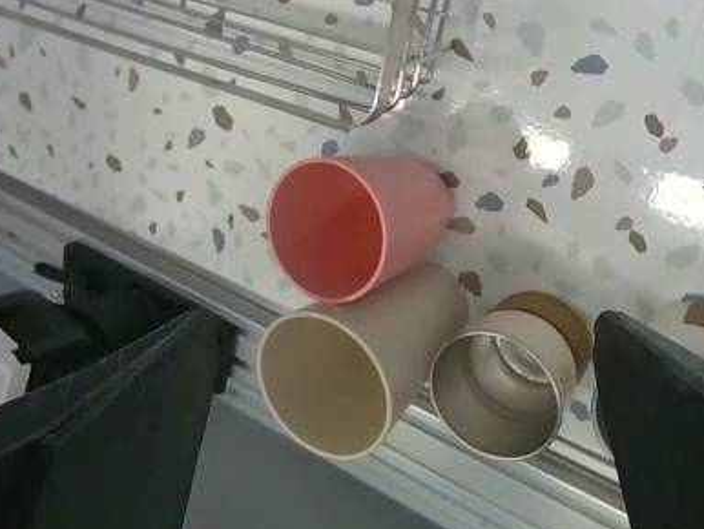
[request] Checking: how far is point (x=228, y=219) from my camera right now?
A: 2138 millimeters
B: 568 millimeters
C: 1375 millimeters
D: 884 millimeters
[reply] B: 568 millimeters
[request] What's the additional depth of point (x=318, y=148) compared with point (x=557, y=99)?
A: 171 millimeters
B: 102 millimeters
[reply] B: 102 millimeters
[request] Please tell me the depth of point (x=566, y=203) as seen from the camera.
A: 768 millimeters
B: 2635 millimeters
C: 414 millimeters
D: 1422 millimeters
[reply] C: 414 millimeters
